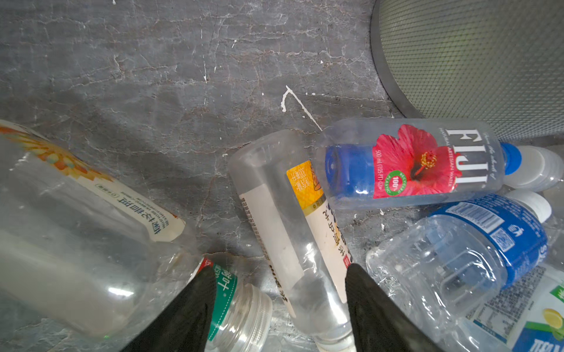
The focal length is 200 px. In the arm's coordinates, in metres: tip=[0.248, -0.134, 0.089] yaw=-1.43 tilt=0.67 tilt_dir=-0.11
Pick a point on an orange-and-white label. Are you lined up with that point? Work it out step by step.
Orange-and-white label: at (320, 216)
Spot straight below the gripper: (271, 261)
Error right in the image ≈ 0.030 m
Error up in the image ≈ 0.027 m
Image right, in the arm's axes = (cos(yaw), sin(yaw)) = (cos(-1.43), sin(-1.43)) = (0.140, -0.990)
Image up, in the arm's axes = (-sin(yaw), cos(yaw)) = (0.990, 0.140)
Move = error right · image right + error up · image up = 0.030 · (0.140, -0.990) + 0.027 · (0.990, 0.140) = (0.031, -0.026) m
Target = tip + move = (0.248, -0.134) + (0.031, -0.026) = (0.279, -0.160) m
Length of the move = √(0.031² + (-0.026)²) = 0.040 m
Lined up (within 0.02 m)? 0.040 ≥ 0.02, so no
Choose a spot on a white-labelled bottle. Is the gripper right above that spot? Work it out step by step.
White-labelled bottle: at (290, 216)
Spot straight below the gripper: (271, 261)
Error right in the image ≈ 0.010 m
Error up in the image ≈ 0.027 m
Image right, in the arm's axes = (cos(yaw), sin(yaw)) = (cos(-1.43), sin(-1.43)) = (0.140, -0.990)
Image up, in the arm's axes = (-sin(yaw), cos(yaw)) = (0.990, 0.140)
Move = error right · image right + error up · image up = 0.010 · (0.140, -0.990) + 0.027 · (0.990, 0.140) = (0.028, -0.006) m
Target = tip + move = (0.248, -0.134) + (0.028, -0.006) = (0.276, -0.140) m
Length of the move = √(0.028² + (-0.006)²) = 0.029 m
Lined up (within 0.02 m)? 0.029 ≥ 0.02, so no
